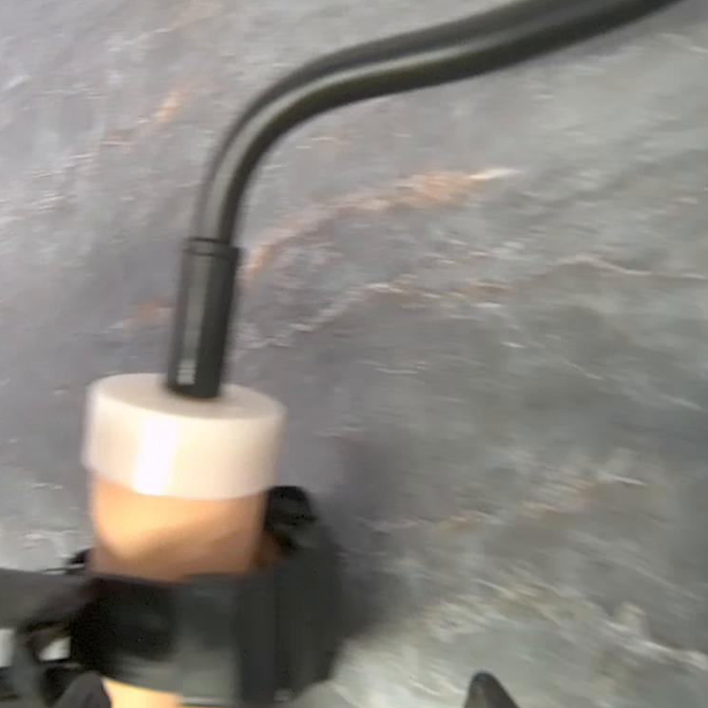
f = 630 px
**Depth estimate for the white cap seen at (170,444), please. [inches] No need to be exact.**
5 inches

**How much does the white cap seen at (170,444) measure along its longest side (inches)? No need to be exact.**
2 inches

